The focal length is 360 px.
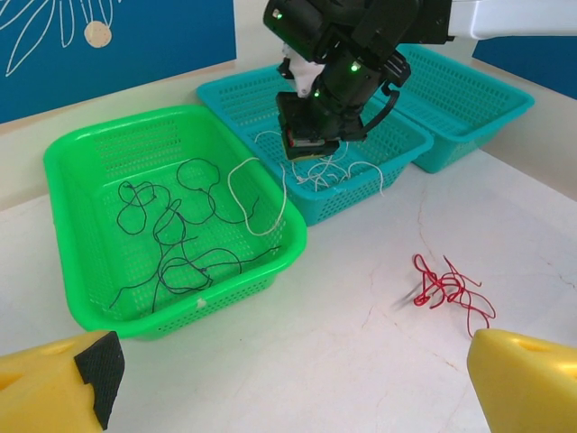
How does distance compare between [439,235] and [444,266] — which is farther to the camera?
[439,235]

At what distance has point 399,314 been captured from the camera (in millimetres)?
456

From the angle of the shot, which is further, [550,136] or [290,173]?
[550,136]

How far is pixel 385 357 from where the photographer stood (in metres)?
0.416

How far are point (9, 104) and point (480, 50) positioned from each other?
0.823 meters

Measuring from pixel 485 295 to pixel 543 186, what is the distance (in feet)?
0.996

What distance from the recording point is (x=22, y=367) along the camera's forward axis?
0.073m

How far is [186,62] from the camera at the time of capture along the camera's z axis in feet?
1.999

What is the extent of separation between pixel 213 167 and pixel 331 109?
0.313 metres

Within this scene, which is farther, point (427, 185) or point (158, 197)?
point (427, 185)

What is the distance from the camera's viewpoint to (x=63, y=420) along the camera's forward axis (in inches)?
2.87

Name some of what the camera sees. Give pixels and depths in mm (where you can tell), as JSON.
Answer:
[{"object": "teal basket", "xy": [242, 85], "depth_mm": 664}, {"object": "white cable", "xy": [285, 195]}, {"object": "green basket", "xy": [55, 161], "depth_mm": 488}]

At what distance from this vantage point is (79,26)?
1.585 ft

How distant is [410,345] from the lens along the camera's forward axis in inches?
16.81

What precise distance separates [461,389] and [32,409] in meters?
0.439

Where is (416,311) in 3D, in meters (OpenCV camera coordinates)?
(0.165, 0.124, 0.459)

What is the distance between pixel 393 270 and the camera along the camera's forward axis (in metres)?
0.503

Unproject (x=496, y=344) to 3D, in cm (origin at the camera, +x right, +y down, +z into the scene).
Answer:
(4.9, 3.0, 8.2)
